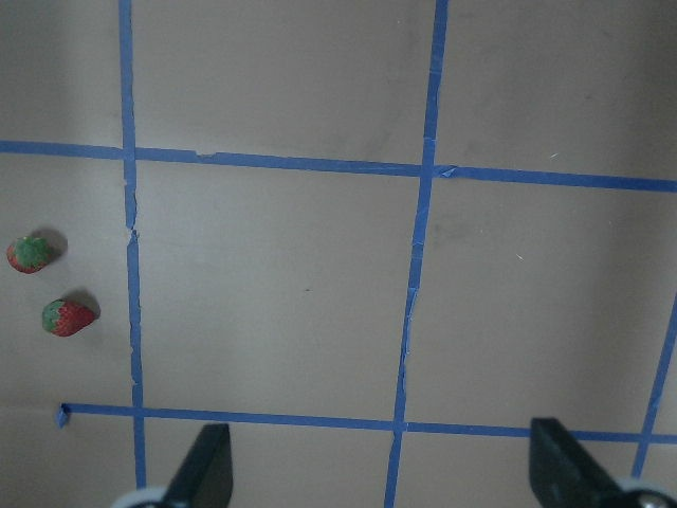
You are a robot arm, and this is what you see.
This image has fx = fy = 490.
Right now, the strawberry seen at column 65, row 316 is 34cm from the gripper tips.
